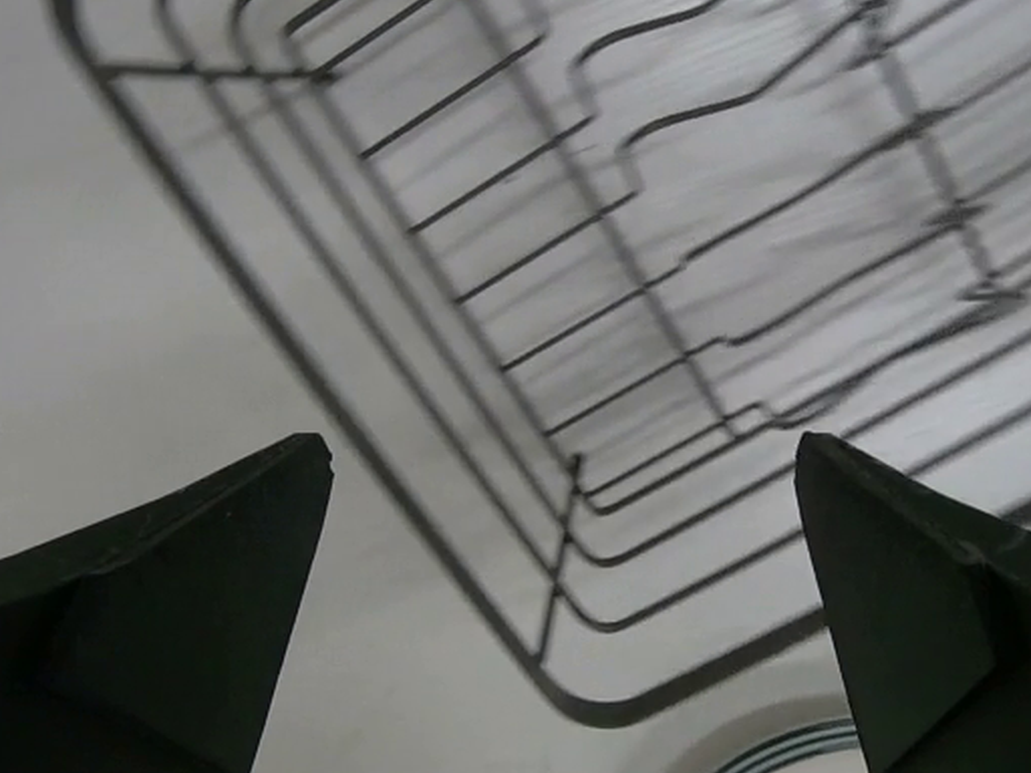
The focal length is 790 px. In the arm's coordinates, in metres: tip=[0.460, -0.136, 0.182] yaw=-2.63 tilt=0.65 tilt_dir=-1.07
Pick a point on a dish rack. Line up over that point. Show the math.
Dish rack: at (607, 180)
Going straight down, the gripper lands at: (569, 303)
Gap right in the picture: about 0.014 m
Gap up in the picture: about 0.047 m
Picture right, in the arm's axes = (cos(yaw), sin(yaw)) = (cos(-2.63), sin(-2.63)) = (-0.872, -0.490)
Picture up, in the arm's axes = (-sin(yaw), cos(yaw)) = (0.490, -0.872)
Move = gap right * picture right + gap up * picture up = 0.014 * (-0.872, -0.490) + 0.047 * (0.490, -0.872) = (0.011, -0.048) m
New position = tip + move = (0.460, -0.136) + (0.011, -0.048) = (0.471, -0.184) m
Distance to move = sqrt(0.011^2 + (-0.048)^2) = 0.049 m
Lined up already (within 0.02 m)? 0.049 >= 0.02, so no
